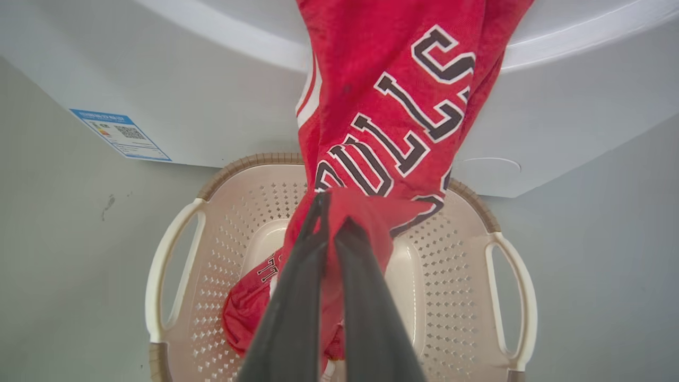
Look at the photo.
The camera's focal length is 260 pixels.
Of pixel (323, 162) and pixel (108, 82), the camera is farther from pixel (108, 82).
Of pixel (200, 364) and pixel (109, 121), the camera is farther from pixel (109, 121).
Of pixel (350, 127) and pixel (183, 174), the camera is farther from pixel (183, 174).
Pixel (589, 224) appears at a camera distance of 44.3cm.
